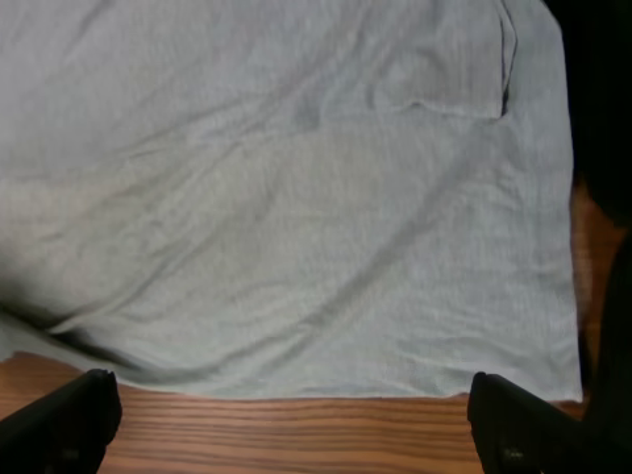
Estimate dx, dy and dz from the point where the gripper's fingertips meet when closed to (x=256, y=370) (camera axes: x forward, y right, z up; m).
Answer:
(0.234, -0.041, -0.069)

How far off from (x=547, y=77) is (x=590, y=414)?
0.654ft

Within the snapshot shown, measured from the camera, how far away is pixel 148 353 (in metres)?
0.354

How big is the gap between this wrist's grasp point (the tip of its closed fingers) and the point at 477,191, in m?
0.188

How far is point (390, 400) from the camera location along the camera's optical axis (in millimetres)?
307

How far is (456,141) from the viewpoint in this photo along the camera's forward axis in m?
0.239

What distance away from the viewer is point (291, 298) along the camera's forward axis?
0.299 meters

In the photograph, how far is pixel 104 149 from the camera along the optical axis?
0.299 meters

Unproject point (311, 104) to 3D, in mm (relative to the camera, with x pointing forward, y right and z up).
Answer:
(252, -3, 78)

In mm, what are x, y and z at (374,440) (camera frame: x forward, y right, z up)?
(322, 44, -153)

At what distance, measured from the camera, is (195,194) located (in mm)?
292

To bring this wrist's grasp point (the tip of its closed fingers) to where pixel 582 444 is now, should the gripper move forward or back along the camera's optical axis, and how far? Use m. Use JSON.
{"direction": "back", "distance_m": 0.031}

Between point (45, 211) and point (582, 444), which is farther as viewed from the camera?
point (45, 211)

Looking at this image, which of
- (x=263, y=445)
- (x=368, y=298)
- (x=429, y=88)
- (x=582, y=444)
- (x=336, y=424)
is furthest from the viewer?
(x=263, y=445)

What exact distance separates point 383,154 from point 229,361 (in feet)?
0.651

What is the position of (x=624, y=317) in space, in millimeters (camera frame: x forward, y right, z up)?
(238, 167, -44)

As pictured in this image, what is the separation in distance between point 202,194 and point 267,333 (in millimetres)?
112

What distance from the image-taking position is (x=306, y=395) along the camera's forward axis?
0.324 metres

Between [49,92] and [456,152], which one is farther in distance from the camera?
[49,92]

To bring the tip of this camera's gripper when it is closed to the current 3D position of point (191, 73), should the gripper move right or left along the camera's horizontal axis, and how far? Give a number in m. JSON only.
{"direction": "left", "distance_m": 0.073}

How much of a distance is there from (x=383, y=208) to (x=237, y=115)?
0.108 m

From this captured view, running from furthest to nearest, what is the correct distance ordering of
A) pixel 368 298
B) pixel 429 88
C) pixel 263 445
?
pixel 263 445, pixel 368 298, pixel 429 88

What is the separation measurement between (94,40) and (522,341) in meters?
0.335

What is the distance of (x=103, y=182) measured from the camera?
1.012 ft

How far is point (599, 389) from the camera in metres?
0.257

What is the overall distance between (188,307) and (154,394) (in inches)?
4.14

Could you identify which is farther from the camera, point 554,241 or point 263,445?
point 263,445
